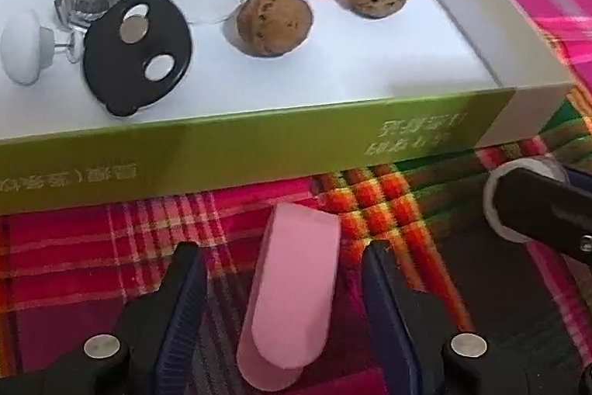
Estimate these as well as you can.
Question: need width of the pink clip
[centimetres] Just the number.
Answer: 2.0

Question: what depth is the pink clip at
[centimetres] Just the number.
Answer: 10.7

